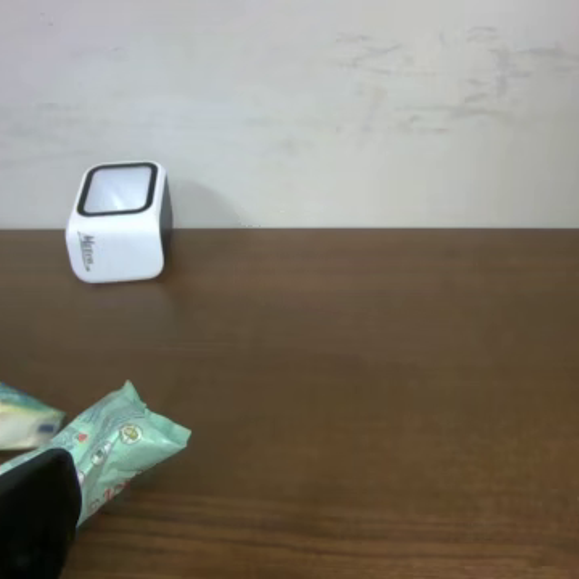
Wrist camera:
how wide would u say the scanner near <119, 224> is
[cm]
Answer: Probably around 9.4 centimetres.
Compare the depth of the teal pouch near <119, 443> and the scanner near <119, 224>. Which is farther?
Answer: The scanner is further.
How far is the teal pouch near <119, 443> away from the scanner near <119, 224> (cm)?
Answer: They're about 28.4 centimetres apart.
